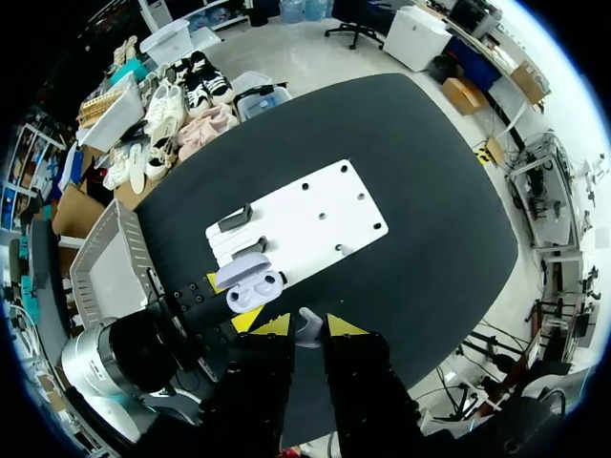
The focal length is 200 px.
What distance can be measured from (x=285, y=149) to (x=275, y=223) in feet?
0.50

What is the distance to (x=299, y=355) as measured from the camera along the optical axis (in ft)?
1.07

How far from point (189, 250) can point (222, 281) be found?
260 mm

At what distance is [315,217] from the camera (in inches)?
13.56

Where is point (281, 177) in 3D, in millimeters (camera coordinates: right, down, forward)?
(-53, -114, 359)

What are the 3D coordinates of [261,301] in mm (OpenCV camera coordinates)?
(-39, 51, 155)

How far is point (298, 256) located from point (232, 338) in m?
0.20

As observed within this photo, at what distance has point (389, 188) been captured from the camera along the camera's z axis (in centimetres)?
36.3

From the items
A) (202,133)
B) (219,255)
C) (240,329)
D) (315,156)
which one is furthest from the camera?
(202,133)

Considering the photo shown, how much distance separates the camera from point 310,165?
14.28 inches

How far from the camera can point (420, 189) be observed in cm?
36.6

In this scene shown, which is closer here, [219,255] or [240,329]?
[240,329]

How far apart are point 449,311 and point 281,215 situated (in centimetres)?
40.8

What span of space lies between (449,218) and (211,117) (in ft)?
2.67

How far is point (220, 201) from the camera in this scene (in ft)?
1.15

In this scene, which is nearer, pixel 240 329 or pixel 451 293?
pixel 240 329

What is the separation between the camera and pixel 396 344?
33.6cm

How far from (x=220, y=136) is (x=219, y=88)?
471 millimetres

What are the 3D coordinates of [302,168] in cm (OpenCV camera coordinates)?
(-1.4, -13.4, 36.2)

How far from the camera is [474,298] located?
1.148 feet

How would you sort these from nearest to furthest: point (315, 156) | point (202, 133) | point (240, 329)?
point (240, 329)
point (315, 156)
point (202, 133)

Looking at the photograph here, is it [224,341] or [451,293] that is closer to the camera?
[224,341]

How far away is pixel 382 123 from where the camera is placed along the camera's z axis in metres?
0.38
